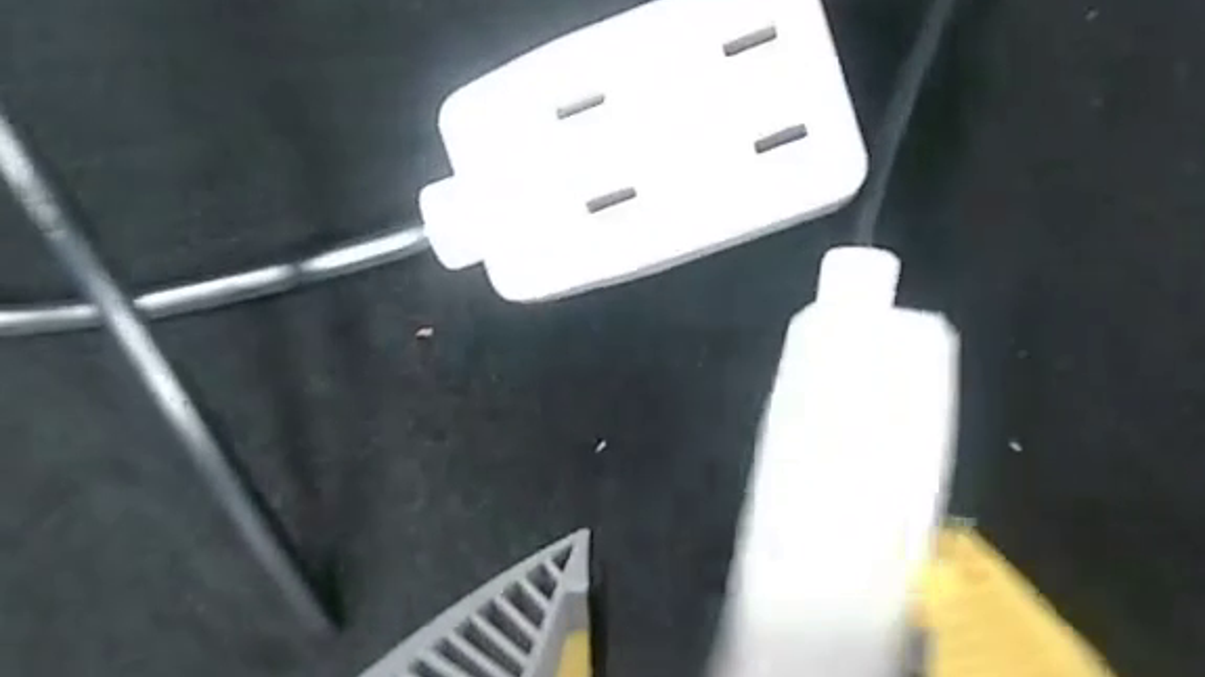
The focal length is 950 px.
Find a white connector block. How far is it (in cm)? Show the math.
Location: (682, 126)
Edges: (424, 214), (841, 69)
Apparent span = sqrt((841 - 424)**2 + (214 - 69)**2) = 441 px
True span ~ 5.7 cm
Distance = focal length * true span / apparent span = 950 * 5.7 / 441 = 12.3 cm
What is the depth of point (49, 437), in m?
0.145
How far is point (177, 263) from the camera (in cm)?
14.2
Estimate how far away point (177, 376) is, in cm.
13.7
